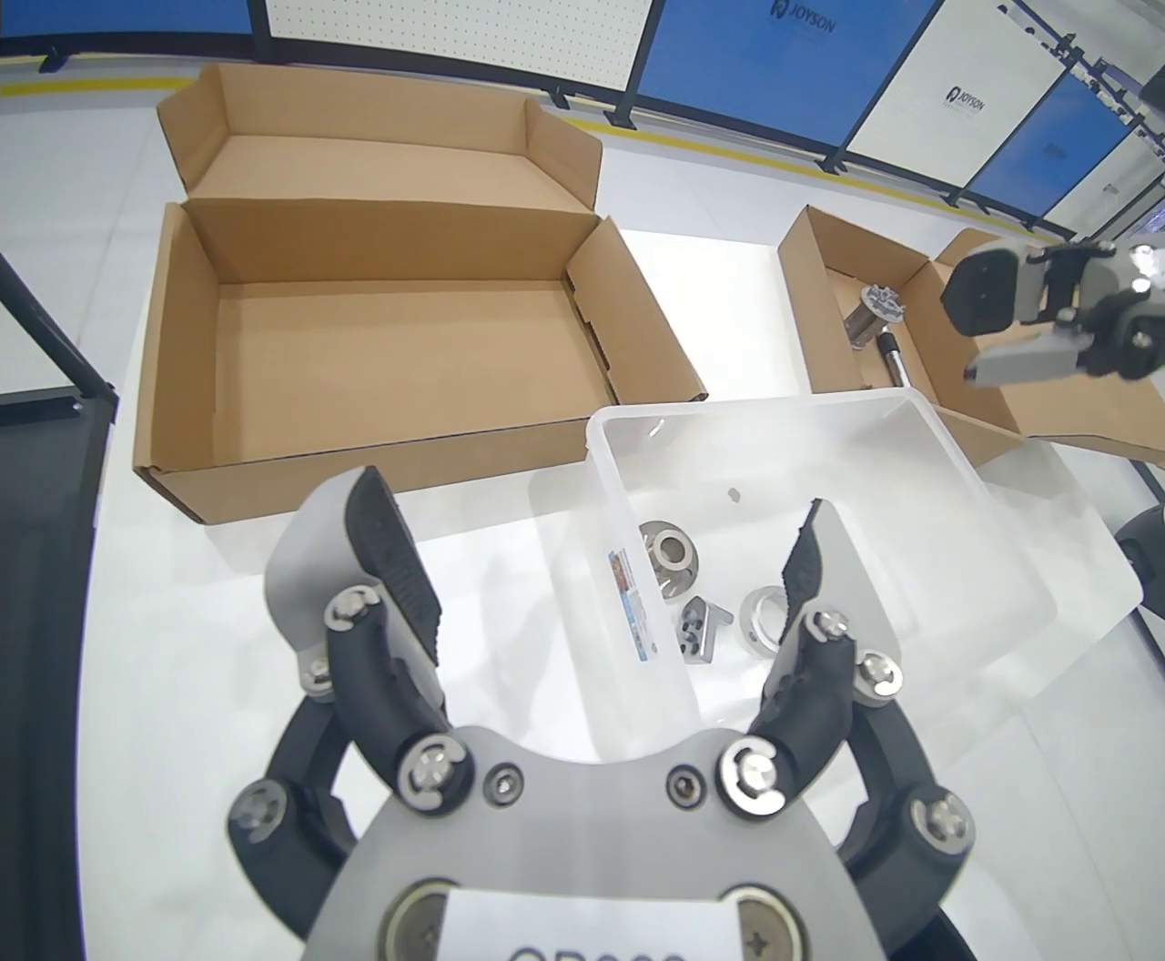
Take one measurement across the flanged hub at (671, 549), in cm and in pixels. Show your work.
Actual span ≈ 5.2 cm
Edge pixels: (661, 521), (686, 591)
Span in the image = √((686 - 661)² + (591 - 521)²) = 74 px
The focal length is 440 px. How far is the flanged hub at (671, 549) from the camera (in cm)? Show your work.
Depth = focal length × actual span / span in the image = 440 × 5.2 / 74 = 30.9 cm
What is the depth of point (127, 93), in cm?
116.7
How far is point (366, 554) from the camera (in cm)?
9.1
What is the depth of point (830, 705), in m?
0.069
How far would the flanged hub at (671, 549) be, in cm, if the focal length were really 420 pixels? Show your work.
Depth = focal length × actual span / span in the image = 420 × 5.2 / 74 = 29.5 cm
